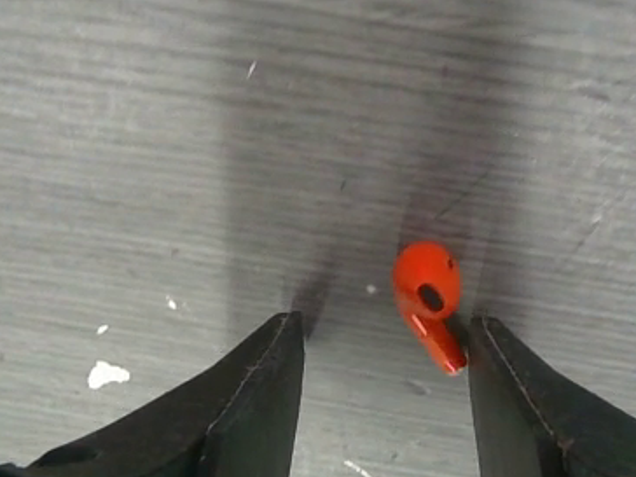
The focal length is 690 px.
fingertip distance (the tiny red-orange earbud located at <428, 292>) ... 0.5 inches
